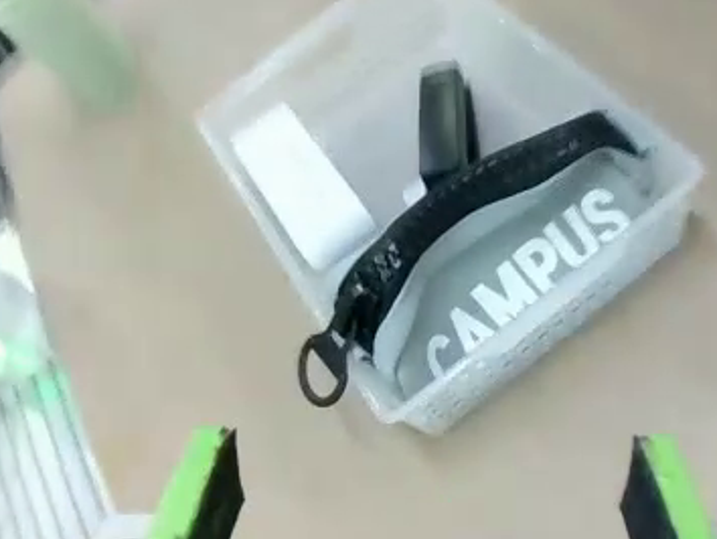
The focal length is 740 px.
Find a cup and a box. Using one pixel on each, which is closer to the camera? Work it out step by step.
Cup: at (69, 29), depth ≈ 65.4 cm
Box: at (304, 181), depth ≈ 46.5 cm
Depths: 46.5 < 65.4
Closer: box
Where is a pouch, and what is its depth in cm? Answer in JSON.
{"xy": [539, 270], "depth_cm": 40.5}
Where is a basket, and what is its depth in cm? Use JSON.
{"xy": [628, 252], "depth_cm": 37.8}
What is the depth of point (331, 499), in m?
0.444
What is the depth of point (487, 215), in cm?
37.7
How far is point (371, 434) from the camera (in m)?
0.454
